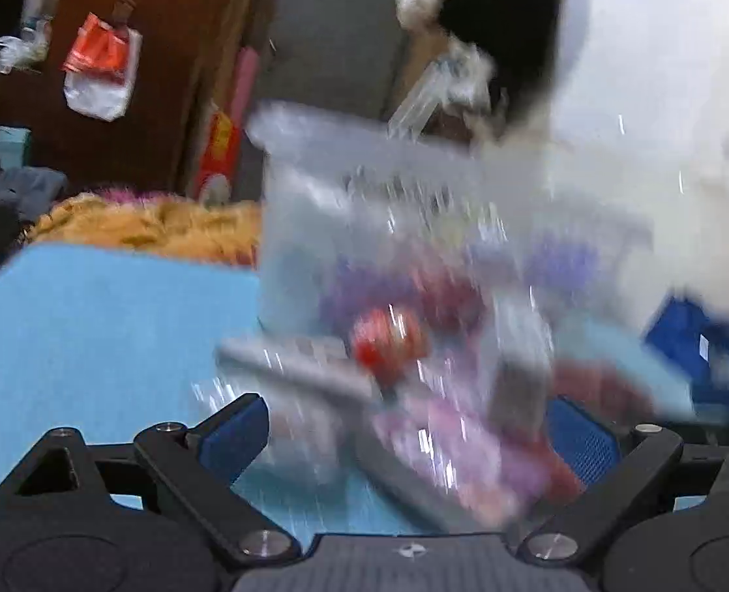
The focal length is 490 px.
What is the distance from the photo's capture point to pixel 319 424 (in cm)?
19.1

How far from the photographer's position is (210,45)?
2187 millimetres

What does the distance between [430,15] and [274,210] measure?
1.066 meters

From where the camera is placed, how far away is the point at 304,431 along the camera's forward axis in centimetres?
18.5

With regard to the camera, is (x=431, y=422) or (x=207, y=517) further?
(x=431, y=422)

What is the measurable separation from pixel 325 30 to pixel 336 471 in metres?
2.625

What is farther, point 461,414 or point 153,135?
point 153,135

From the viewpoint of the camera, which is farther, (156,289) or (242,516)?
(156,289)

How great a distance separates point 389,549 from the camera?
2.38 inches

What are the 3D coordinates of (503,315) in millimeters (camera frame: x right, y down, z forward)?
(66, 9, 227)

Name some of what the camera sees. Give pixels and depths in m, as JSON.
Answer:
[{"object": "grey door", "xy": [336, 10], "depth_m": 2.296}, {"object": "orange blanket", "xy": [147, 225], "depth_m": 1.064}]

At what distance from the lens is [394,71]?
254.1 centimetres

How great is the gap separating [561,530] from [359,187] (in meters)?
0.216

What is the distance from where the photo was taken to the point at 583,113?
1.090 metres

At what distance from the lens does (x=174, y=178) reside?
2249 mm

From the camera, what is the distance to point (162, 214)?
3.736 ft

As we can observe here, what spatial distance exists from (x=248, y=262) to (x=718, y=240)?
917mm

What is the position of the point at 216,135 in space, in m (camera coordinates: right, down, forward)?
(-0.769, -0.809, 2.314)
